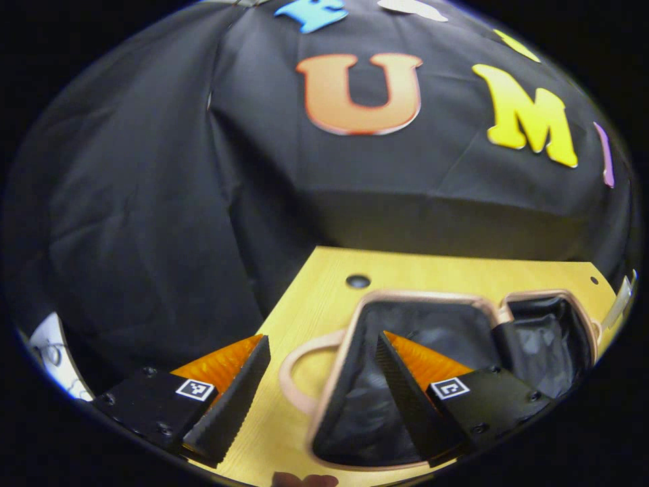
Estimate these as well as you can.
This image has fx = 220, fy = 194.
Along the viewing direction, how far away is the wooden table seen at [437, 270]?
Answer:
Approx. 42.5 cm.
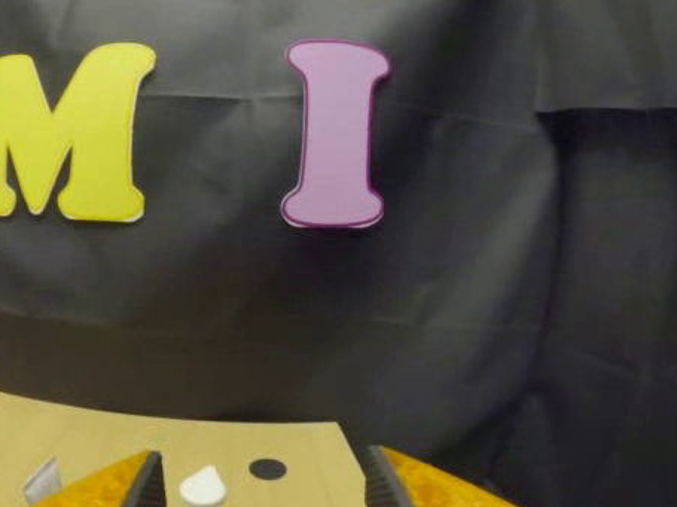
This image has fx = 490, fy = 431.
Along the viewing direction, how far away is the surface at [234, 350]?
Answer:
Approx. 77.4 cm.
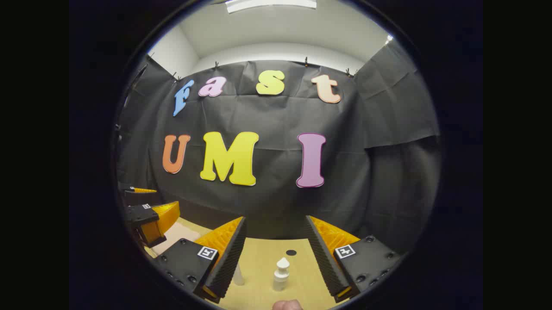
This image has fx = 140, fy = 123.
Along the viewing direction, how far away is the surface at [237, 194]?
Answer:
Approx. 74.9 cm.
